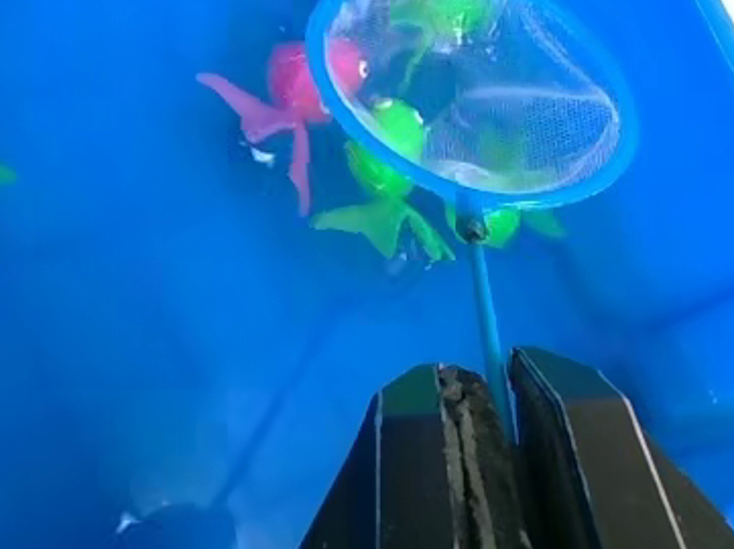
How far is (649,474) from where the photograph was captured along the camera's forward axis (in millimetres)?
64

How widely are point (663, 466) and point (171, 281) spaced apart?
0.138 meters

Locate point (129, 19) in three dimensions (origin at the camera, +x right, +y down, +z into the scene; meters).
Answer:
(-0.058, -0.062, 0.207)

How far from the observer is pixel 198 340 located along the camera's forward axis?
0.181 m

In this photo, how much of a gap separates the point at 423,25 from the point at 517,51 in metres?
0.023

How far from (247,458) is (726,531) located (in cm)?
12.9

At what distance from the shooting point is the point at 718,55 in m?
0.200

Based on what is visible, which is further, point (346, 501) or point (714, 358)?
point (714, 358)

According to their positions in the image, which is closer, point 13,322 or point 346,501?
point 346,501

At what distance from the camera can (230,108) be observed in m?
0.209

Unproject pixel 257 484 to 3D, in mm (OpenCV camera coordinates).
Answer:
(-24, 46, 173)

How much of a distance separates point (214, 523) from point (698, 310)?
0.454 feet

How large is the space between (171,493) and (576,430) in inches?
4.63

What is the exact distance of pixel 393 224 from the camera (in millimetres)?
213

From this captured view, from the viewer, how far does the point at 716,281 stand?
20.8cm

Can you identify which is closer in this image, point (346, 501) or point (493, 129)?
point (346, 501)

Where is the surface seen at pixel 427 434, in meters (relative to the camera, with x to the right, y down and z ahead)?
(0.006, 0.014, 0.071)

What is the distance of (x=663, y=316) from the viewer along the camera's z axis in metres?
0.222

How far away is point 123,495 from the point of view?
160 millimetres

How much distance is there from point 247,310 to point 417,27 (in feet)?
0.255

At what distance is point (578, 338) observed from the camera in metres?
0.228
